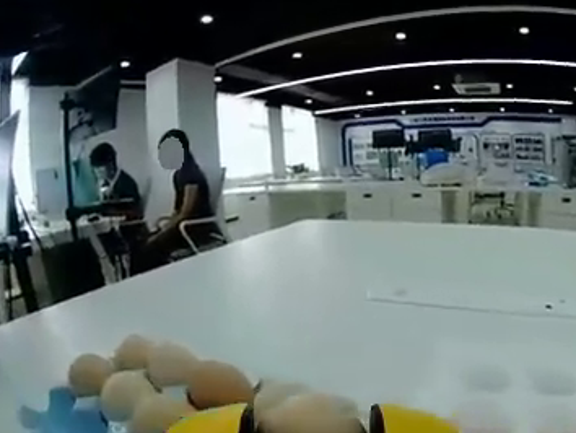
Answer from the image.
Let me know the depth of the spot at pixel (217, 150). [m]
It's roughly 4.99m from the lens.
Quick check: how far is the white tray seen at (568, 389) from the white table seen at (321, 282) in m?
About 0.41m apart.
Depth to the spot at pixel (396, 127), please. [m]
Maybe 6.13m.
